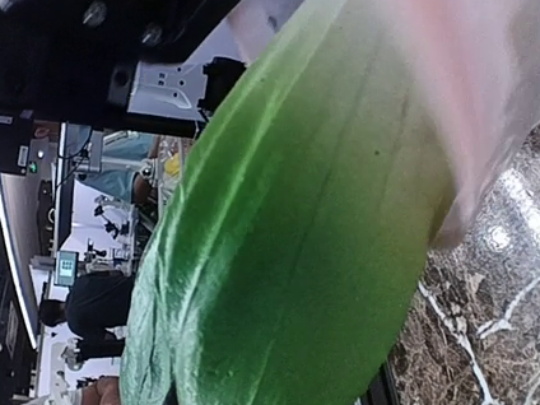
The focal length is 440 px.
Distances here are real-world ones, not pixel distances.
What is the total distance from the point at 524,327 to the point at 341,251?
0.816 feet

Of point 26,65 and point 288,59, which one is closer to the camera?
point 288,59

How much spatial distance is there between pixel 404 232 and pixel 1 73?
4.35 inches

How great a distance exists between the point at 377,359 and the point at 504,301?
0.801 ft

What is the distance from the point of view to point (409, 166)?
71 mm

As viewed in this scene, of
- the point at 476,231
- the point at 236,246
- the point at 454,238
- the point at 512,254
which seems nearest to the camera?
the point at 236,246

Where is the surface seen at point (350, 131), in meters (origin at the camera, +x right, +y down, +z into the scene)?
(0.013, -0.011, 0.066)

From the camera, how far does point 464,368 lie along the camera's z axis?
0.948 feet

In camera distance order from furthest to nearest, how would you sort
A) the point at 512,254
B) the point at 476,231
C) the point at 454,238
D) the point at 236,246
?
the point at 476,231
the point at 512,254
the point at 454,238
the point at 236,246

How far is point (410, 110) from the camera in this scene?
7.0 centimetres

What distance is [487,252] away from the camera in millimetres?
286

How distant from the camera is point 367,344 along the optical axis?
0.070 metres

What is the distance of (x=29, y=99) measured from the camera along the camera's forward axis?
0.114m

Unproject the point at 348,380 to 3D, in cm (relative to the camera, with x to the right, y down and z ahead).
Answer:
(1.4, 3.0, 6.9)

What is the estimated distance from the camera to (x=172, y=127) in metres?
0.920

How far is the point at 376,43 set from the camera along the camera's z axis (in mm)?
65

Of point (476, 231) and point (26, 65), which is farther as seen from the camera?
point (476, 231)

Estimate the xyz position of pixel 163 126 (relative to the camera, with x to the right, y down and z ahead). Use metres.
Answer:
(-0.229, -0.163, 0.912)

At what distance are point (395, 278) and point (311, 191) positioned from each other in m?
0.022

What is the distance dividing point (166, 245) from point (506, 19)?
7.8 centimetres

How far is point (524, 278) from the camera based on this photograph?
0.252m

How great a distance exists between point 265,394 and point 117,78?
0.367 feet

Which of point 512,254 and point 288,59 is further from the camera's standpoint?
point 512,254
